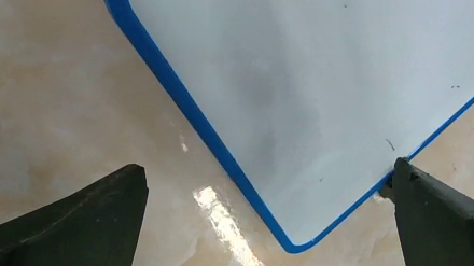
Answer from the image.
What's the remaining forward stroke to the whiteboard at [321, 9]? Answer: 5.8 centimeters
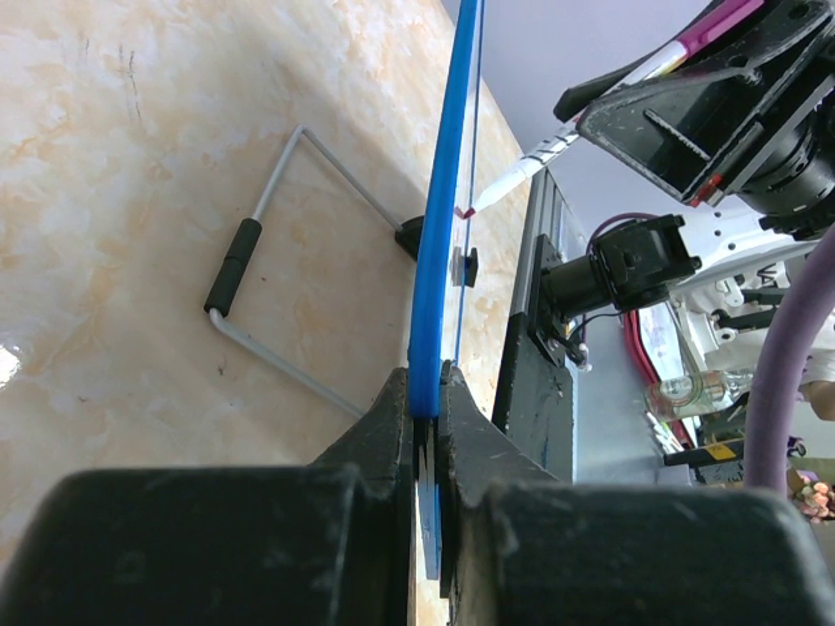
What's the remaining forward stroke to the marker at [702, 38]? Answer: 16.6 centimeters
